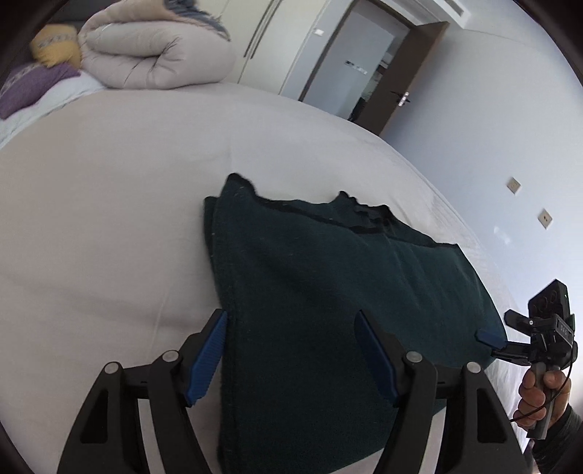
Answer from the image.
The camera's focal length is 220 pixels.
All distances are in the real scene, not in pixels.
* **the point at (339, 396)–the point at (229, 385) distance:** 72 mm
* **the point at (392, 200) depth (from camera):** 474 mm
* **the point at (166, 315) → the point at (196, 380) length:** 88 mm
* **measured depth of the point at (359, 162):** 578 mm
